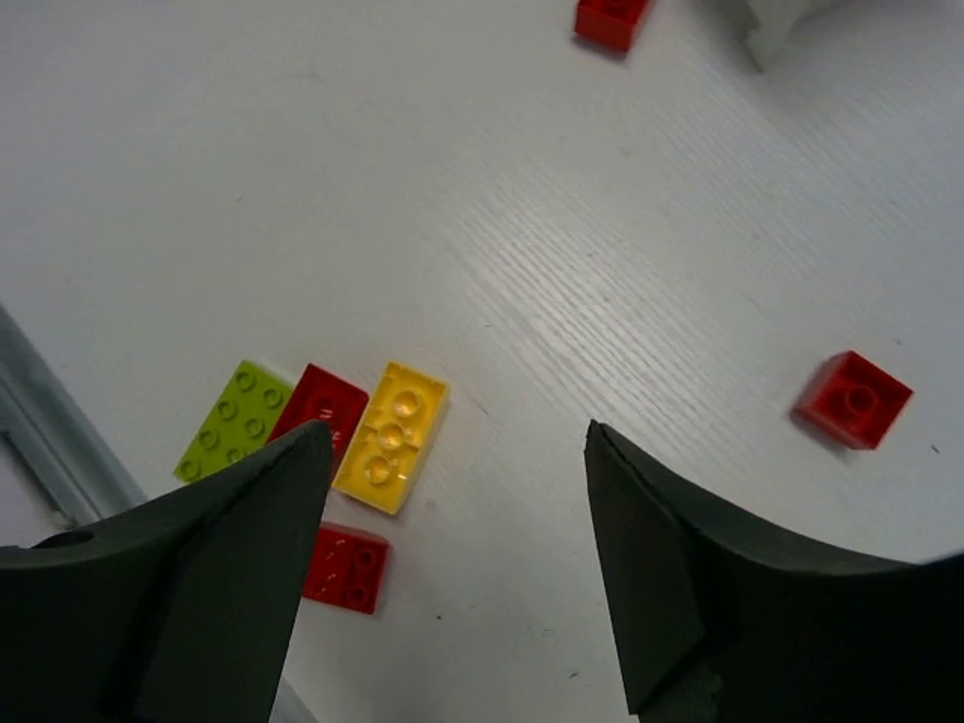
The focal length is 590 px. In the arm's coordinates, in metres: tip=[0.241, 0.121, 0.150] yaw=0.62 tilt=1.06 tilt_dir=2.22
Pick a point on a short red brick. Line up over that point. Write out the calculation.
Short red brick: pixel (345, 565)
Going straight down, the gripper lands at: (486, 454)
Error right in the picture ≈ -0.063 m
Error up in the picture ≈ -0.050 m
Picture right, in the arm's axes = (cos(yaw), sin(yaw)) = (cos(0.62), sin(0.62)) = (0.814, 0.581)
Picture up, in the arm's axes = (-sin(yaw), cos(yaw)) = (-0.581, 0.814)
Move = error right · picture right + error up · picture up = -0.063 · (0.814, 0.581) + (-0.050) · (-0.581, 0.814) = (-0.022, -0.077) m
New position = tip + move = (0.241, 0.121) + (-0.022, -0.077) = (0.219, 0.044) m
Distance to move = √((-0.022)² + (-0.077)²) = 0.080 m
Lined up already (within 0.02 m)? 0.080 ≥ 0.02, so no
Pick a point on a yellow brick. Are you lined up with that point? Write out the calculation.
Yellow brick: pixel (390, 458)
Going straight down, the gripper lands at: (486, 454)
Error right in the picture ≈ -0.042 m
Error up in the picture ≈ -0.002 m
Picture right, in the arm's axes = (cos(yaw), sin(yaw)) = (cos(0.62), sin(0.62)) = (0.814, 0.581)
Picture up, in the arm's axes = (-sin(yaw), cos(yaw)) = (-0.581, 0.814)
Move = error right · picture right + error up · picture up = -0.042 · (0.814, 0.581) + (-0.002) · (-0.581, 0.814) = (-0.033, -0.026) m
New position = tip + move = (0.241, 0.121) + (-0.033, -0.026) = (0.208, 0.095) m
Distance to move = √((-0.033)² + (-0.026)²) = 0.042 m
Lined up (within 0.02 m)? 0.042 ≥ 0.02, so no
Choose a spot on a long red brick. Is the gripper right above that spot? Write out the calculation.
Long red brick: pixel (318, 407)
Going straight down, the gripper lands at: (486, 454)
Error right in the picture ≈ -0.077 m
Error up in the picture ≈ 0.022 m
Picture right, in the arm's axes = (cos(yaw), sin(yaw)) = (cos(0.62), sin(0.62)) = (0.814, 0.581)
Picture up, in the arm's axes = (-sin(yaw), cos(yaw)) = (-0.581, 0.814)
Move = error right · picture right + error up · picture up = -0.077 · (0.814, 0.581) + 0.022 · (-0.581, 0.814) = (-0.075, -0.027) m
New position = tip + move = (0.241, 0.121) + (-0.075, -0.027) = (0.166, 0.094) m
Distance to move = √((-0.075)² + (-0.027)²) = 0.080 m
Lined up (within 0.02 m)? 0.080 ≥ 0.02, so no
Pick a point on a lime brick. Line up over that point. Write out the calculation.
Lime brick: pixel (234, 422)
Going straight down, the gripper lands at: (486, 454)
Error right in the picture ≈ -0.118 m
Error up in the picture ≈ 0.014 m
Picture right, in the arm's axes = (cos(yaw), sin(yaw)) = (cos(0.62), sin(0.62)) = (0.814, 0.581)
Picture up, in the arm's axes = (-sin(yaw), cos(yaw)) = (-0.581, 0.814)
Move = error right · picture right + error up · picture up = -0.118 · (0.814, 0.581) + 0.014 · (-0.581, 0.814) = (-0.104, -0.057) m
New position = tip + move = (0.241, 0.121) + (-0.104, -0.057) = (0.137, 0.064) m
Distance to move = √((-0.104)² + (-0.057)²) = 0.119 m
Lined up already (within 0.02 m)? 0.119 ≥ 0.02, so no
